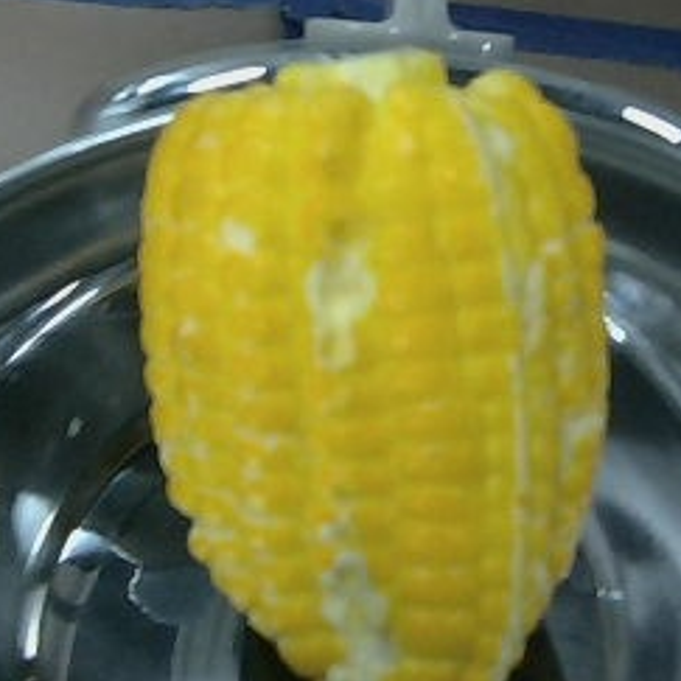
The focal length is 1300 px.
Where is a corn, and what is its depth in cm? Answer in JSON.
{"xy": [374, 334], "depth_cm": 11.9}
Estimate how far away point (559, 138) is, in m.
0.130
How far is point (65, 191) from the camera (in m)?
0.189
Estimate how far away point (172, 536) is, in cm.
27.1
